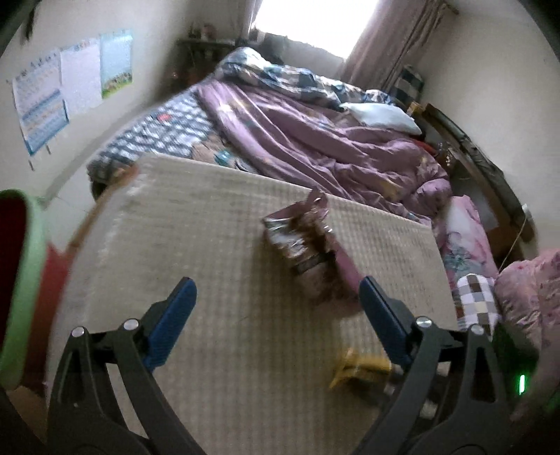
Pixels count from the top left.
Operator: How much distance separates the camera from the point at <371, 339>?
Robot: approximately 0.198 metres
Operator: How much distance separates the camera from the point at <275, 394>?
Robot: approximately 0.142 metres
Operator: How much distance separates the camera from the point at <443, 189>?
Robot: approximately 0.957 metres
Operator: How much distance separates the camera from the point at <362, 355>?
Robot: approximately 0.184 metres
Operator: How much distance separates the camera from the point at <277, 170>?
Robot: approximately 0.819 metres
